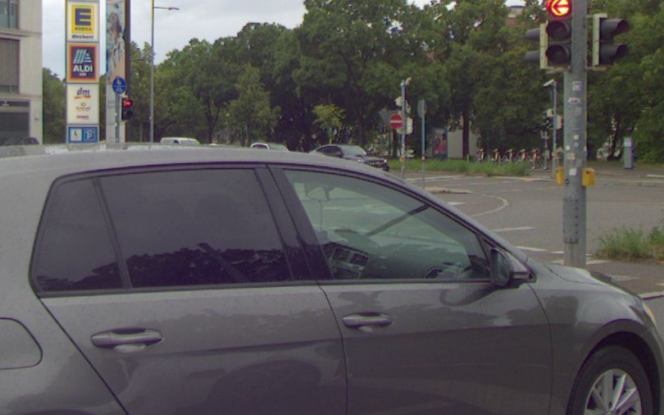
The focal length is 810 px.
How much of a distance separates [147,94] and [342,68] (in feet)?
64.7

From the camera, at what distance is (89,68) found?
37579 millimetres

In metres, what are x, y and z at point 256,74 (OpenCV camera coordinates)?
(-6.33, -10.72, 67.46)

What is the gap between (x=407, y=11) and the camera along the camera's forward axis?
2438 inches

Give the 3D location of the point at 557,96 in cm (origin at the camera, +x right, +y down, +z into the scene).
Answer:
(1465, -725, 5706)

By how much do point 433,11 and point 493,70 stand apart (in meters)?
19.3

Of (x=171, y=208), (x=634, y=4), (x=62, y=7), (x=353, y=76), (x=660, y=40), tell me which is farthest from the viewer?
(x=634, y=4)

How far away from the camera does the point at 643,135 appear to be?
2215 inches

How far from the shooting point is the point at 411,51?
6257 centimetres

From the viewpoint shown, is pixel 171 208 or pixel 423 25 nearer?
pixel 171 208

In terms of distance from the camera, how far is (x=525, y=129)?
61.4 metres

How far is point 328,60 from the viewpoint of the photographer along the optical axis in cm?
6031

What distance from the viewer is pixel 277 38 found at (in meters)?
68.8

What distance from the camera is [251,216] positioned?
288 centimetres

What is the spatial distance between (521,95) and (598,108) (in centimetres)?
882

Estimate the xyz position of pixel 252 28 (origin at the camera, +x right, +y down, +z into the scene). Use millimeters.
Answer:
(-7002, -15208, 70434)

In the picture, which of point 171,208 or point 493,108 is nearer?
point 171,208

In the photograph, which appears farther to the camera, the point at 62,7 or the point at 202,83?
the point at 202,83

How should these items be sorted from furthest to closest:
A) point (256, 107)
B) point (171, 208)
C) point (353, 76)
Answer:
point (353, 76) > point (256, 107) > point (171, 208)

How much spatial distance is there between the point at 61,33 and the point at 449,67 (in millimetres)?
34864

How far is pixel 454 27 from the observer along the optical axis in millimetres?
73716

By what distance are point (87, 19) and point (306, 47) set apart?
34.1m

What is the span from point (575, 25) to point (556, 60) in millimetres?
4182
